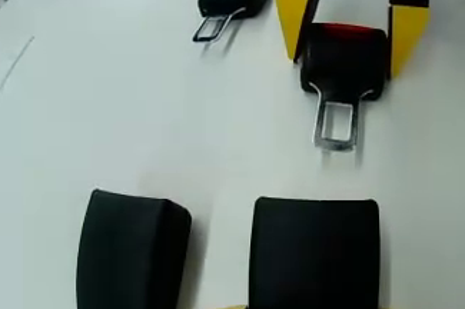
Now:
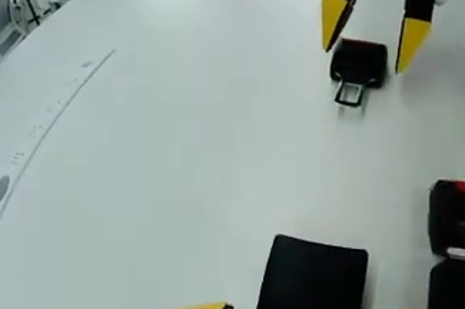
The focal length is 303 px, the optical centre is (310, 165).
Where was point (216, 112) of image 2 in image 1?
[97, 74]
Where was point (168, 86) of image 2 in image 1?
[66, 59]
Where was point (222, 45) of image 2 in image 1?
[118, 7]
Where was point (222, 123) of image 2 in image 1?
[99, 84]
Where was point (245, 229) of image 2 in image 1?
[101, 186]
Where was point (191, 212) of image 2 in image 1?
[65, 176]
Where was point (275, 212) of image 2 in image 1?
[127, 165]
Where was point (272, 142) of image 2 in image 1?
[136, 93]
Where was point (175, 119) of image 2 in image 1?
[65, 89]
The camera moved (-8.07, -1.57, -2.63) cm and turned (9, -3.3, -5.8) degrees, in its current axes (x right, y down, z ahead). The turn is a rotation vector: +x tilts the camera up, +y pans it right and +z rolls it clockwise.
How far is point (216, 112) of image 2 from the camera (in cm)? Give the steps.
Match in image 1: (97, 74)
Lens distortion: too large to triangulate
Estimated depth ≈ 25.0 cm
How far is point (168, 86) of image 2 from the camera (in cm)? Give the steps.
Match in image 1: (66, 59)
Lens distortion: too large to triangulate
Estimated depth ≈ 27.7 cm
